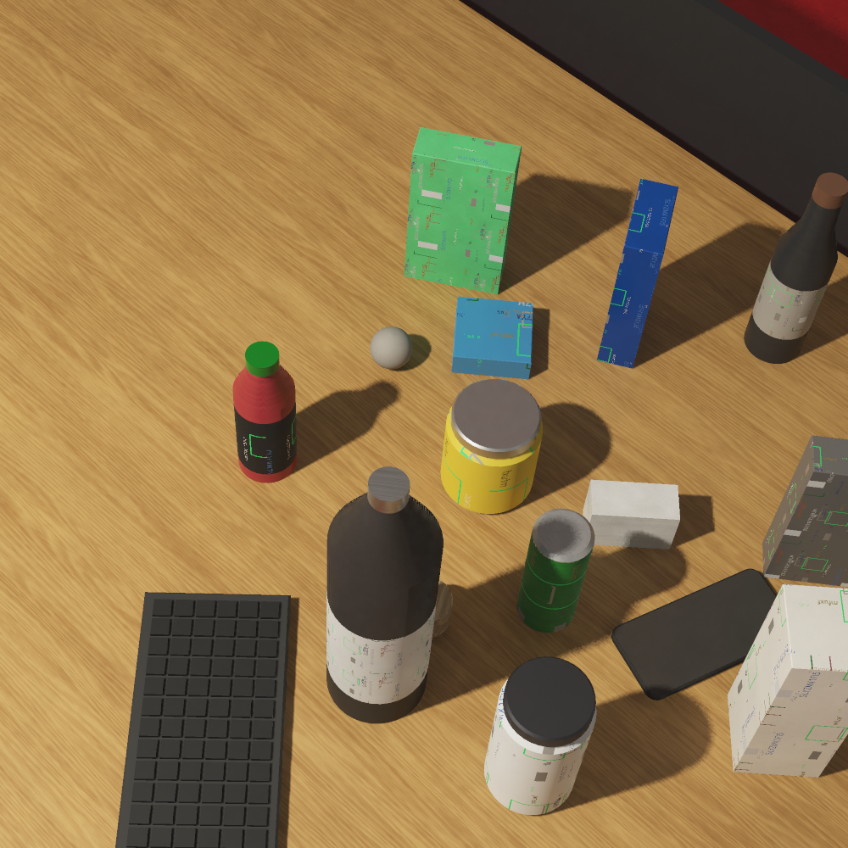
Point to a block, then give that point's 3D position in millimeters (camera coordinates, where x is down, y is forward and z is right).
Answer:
(633, 513), at (82, 1381, 191)

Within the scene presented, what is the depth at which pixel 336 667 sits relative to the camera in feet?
4.117

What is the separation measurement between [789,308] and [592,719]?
20.46 inches

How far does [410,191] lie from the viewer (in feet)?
4.906

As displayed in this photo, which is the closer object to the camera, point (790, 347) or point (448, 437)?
point (448, 437)

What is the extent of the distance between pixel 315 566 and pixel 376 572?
29.1cm

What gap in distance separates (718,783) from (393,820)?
0.916 feet

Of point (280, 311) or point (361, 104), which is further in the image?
point (361, 104)

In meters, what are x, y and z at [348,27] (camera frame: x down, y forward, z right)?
(-0.479, 1.826, -0.091)

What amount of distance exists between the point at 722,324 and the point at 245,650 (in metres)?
0.619

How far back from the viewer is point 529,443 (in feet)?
4.460

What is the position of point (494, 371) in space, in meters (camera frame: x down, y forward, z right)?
(-0.053, 1.523, 0.071)

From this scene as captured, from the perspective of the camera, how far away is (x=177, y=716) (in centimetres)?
128.3

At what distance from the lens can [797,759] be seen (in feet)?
4.160

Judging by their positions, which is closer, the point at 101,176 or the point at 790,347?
the point at 790,347

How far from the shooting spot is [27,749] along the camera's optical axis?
1274mm

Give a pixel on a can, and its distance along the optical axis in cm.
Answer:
[555, 570], 126.9 cm

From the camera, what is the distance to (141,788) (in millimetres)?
1242

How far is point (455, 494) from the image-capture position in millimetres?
1424
